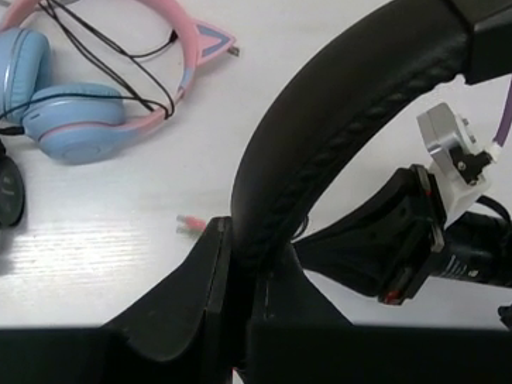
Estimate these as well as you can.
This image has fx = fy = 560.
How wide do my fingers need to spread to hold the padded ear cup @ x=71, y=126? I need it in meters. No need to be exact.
roughly 0.08 meters
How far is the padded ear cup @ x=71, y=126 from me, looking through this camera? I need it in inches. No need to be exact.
The camera is 18 inches from the padded ear cup @ x=71, y=126.
